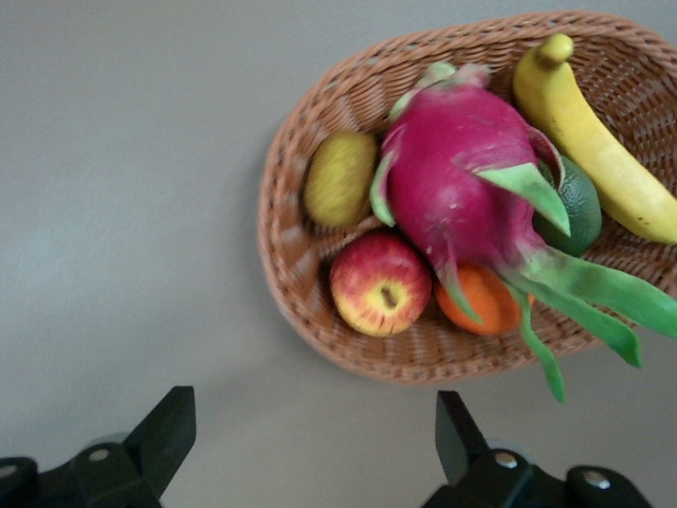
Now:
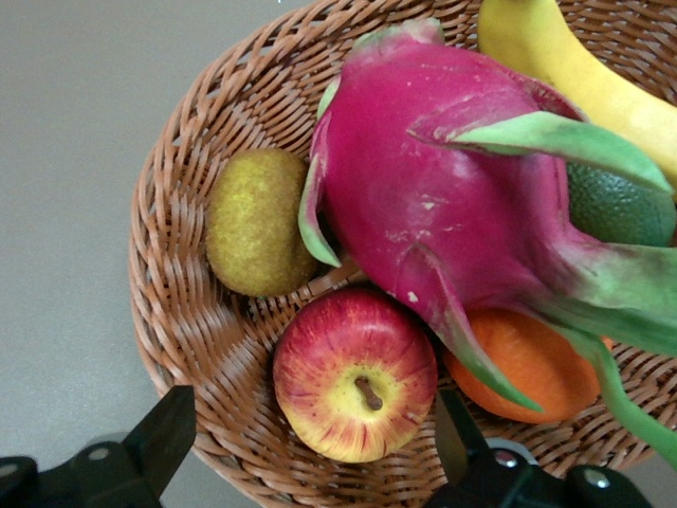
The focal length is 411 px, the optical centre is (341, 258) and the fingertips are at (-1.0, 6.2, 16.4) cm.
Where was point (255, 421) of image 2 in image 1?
[314, 297]
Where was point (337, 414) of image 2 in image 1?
[370, 307]
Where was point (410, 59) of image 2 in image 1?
[464, 106]
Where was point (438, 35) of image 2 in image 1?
[486, 79]
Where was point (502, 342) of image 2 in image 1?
[473, 284]
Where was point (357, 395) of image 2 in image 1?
[382, 298]
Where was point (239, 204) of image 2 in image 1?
[335, 172]
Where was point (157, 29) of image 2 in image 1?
out of view
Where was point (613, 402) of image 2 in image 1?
[524, 334]
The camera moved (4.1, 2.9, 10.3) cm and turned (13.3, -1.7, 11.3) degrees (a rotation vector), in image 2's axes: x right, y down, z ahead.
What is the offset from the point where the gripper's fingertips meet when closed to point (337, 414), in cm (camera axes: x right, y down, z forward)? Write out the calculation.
Same point in image 1: (370, 307)
Lens distortion: small
Without the rotation = (370, 307) rotated by (-13.3, 1.7, -11.3) degrees = (404, 400)
Disparity in x = 404 - 337 = 67 px
Pixels from centre = 404 - 341 = 63 px
Depth = (focal length · move right - pixels from centre · move ahead) / disparity = (411 · 4.1 - 63 · 10.3) / 67 = (1685.1 - 648.9) / 67 = 1036.2 / 67 = 15.5 cm
Right of the camera = (x - centre x) · depth / focal length = (337 - 341) · 15.5 / 411 = -0.2 cm
Down from the camera = (y - centre y) · depth / focal length = (414 - 258) · 15.5 / 411 = 5.9 cm
From the fingertips = (right, down, depth) - fingertips = (-0.2, 5.9, 15.5) - (-1.0, 6.2, 16.4) = (0.8, -0.3, -0.9) cm
Between the fingers? yes
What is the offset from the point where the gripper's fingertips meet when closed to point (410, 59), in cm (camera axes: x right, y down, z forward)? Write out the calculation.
Same point in image 1: (464, 106)
Lens distortion: small
Without the rotation = (464, 106) rotated by (-13.3, 1.7, -11.3) degrees = (448, 186)
Disparity in y = 186 - 59 = 127 px
Pixels from centre = 186 - 258 = -72 px
Depth = (focal length · move down - pixels from centre · move ahead) / disparity = (411 · 2.9 - (-72) · 10.3) / 127 = (1191.9 - (-741.6)) / 127 = 1933.5 / 127 = 15.2 cm
Right of the camera = (x - centre x) · depth / focal length = (410 - 341) · 15.2 / 411 = 2.6 cm
Down from the camera = (y - centre y) · depth / focal length = (59 - 258) · 15.2 / 411 = -7.4 cm
From the fingertips = (right, down, depth) - fingertips = (2.6, -7.4, 15.2) - (-1.0, 6.2, 16.4) = (3.6, -13.6, -1.2) cm
Between the fingers? no
